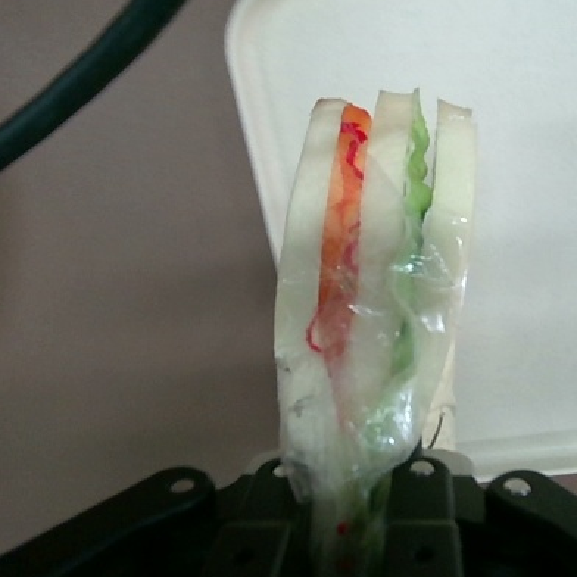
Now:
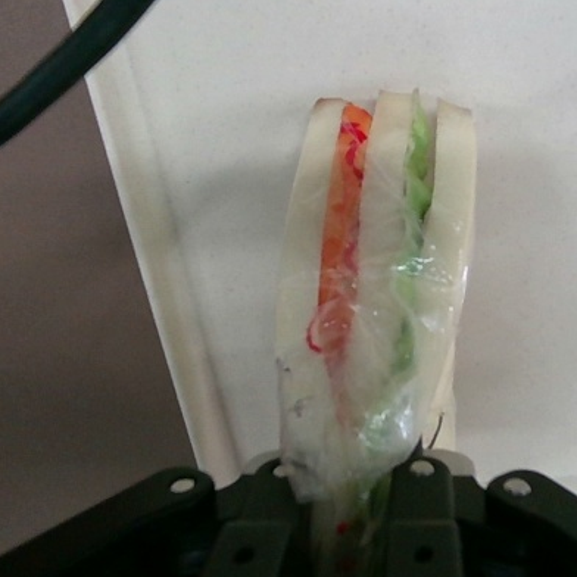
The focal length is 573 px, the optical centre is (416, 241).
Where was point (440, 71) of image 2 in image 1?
[486, 120]
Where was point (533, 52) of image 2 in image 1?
[550, 103]
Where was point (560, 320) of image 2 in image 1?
out of view
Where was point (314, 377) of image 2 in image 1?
moved
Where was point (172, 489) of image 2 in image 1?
on the gripper
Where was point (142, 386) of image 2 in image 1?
[268, 366]
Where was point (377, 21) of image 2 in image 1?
[441, 89]
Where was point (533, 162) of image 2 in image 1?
[556, 180]
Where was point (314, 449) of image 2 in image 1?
moved
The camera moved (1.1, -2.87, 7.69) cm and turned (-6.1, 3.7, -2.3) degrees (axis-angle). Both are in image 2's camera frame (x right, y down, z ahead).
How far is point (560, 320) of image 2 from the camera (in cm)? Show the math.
Match in image 1: out of view, so can't triangulate
Depth ≈ 21.3 cm
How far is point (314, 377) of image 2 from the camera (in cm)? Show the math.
Match in image 1: it moved, so can't triangulate
Depth ≈ 12.2 cm
